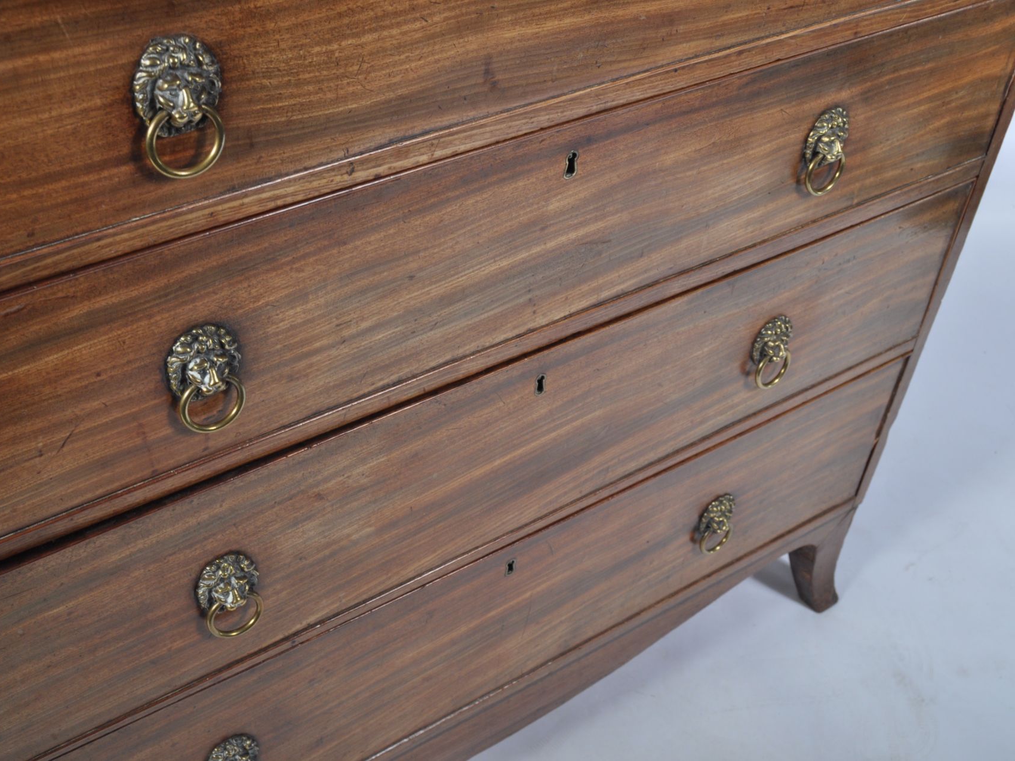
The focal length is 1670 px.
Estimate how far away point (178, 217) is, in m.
0.894
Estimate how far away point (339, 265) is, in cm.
97.0
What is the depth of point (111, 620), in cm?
101.0
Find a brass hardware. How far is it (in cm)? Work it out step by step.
Location: (178, 96)
Opposite edges: (172, 34), (184, 176)
Span in the image = √((184 − 172)² + (176 − 34)²) = 143 px
Real span ≈ 7.2 cm
Distance from the camera = focal length × real span ÷ span in the image = 1670 × 7.2 ÷ 143 = 84.1 cm
